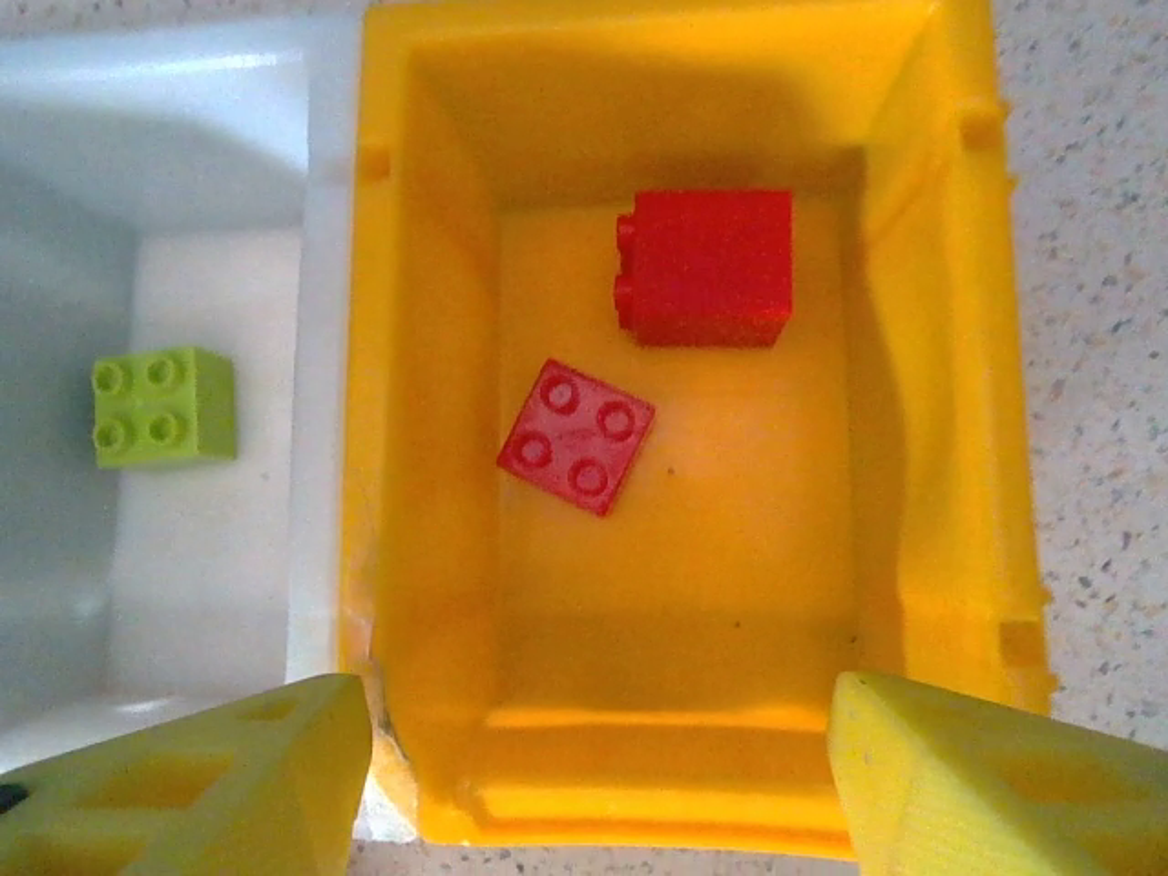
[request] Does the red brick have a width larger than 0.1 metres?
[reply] no
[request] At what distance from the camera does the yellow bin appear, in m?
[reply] I'd say 0.129 metres.
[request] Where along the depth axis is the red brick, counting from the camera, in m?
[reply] Close to 0.174 metres.
